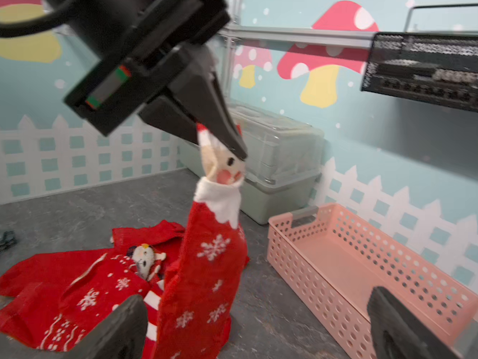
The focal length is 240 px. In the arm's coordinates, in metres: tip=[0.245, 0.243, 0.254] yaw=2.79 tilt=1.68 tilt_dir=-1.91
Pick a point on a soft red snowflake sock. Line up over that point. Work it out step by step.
Soft red snowflake sock: at (205, 284)
Spot straight below the gripper: below the picture
Error right in the picture ≈ -0.026 m
Error up in the picture ≈ 0.060 m
Picture right, in the arm's axes = (cos(yaw), sin(yaw)) = (cos(2.79), sin(2.79)) = (-0.939, 0.344)
Picture up, in the arm's axes = (-sin(yaw), cos(yaw)) = (-0.344, -0.939)
Move = error right × picture right + error up × picture up = -0.026 × (-0.939, 0.344) + 0.060 × (-0.344, -0.939) = (0.004, -0.065) m
Target = tip + move = (0.245, 0.243) + (0.004, -0.065) = (0.249, 0.178) m
Length of the move = √(0.004² + (-0.065)²) = 0.065 m
Lined up before the move (within 0.02 m)? 0.065 ≥ 0.02, so no
